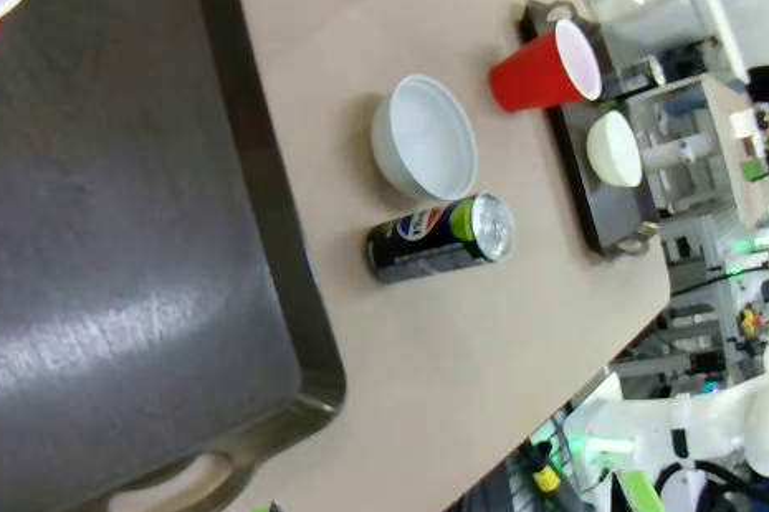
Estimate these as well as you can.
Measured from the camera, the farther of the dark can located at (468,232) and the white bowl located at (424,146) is the white bowl.
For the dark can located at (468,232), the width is 5.0 cm.
